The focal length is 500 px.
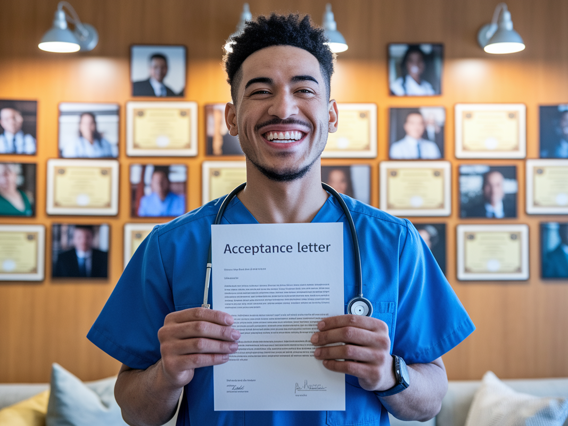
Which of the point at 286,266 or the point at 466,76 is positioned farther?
the point at 466,76

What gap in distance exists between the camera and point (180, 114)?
3.01 m

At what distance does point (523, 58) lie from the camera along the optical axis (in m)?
3.01

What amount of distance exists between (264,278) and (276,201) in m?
0.22

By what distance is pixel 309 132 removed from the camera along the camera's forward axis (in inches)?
44.1

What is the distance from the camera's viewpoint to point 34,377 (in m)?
3.01

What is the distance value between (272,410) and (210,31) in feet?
8.33

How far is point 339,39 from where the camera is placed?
9.01 feet

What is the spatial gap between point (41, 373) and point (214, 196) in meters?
1.47

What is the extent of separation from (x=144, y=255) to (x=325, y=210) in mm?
445

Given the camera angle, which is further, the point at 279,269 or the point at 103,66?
the point at 103,66

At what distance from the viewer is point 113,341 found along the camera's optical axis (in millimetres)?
1177

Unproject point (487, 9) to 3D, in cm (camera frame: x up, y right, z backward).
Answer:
(124, 124, -301)

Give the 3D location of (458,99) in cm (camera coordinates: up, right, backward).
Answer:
(69, 106, -300)

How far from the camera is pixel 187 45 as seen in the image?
9.96ft

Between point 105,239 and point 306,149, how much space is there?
2213 millimetres

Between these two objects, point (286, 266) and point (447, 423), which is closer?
point (286, 266)

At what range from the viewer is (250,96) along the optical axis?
45.0 inches

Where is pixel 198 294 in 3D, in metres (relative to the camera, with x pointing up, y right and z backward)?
(-0.18, -0.19, -1.10)

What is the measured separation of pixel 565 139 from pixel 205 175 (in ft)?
7.14

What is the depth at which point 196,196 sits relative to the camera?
9.92ft
